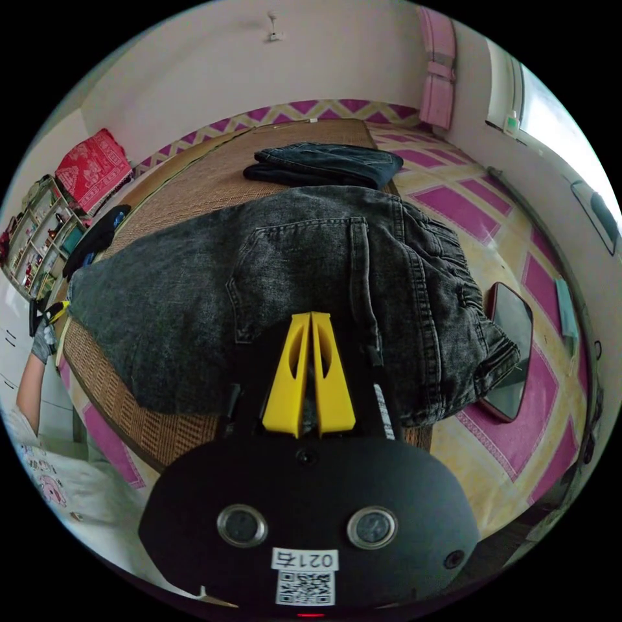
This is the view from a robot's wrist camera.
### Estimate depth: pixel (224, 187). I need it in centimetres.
45.8 cm

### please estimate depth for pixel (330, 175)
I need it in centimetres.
33.5 cm

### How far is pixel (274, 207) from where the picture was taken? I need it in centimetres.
26.8 cm

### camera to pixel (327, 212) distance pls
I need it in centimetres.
24.0 cm

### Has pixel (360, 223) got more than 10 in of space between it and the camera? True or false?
false

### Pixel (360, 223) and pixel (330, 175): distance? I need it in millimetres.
226 mm

